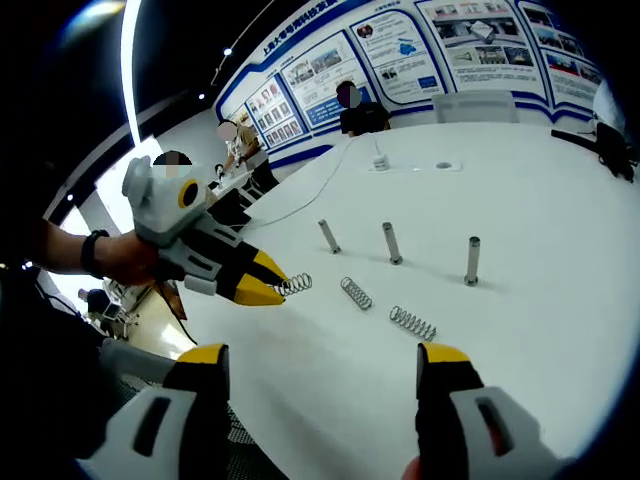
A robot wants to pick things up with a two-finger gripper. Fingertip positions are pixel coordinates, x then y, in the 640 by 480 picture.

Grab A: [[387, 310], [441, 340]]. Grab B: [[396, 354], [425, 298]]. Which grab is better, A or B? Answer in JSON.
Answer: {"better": "A", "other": "slips"}

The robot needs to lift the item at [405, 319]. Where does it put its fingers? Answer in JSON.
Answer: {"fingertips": [[388, 308], [441, 341]]}

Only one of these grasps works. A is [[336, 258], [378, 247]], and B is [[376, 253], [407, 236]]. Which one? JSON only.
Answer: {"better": "B", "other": "misses"}

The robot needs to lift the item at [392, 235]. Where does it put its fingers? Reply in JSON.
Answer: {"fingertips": [[379, 248], [405, 241]]}

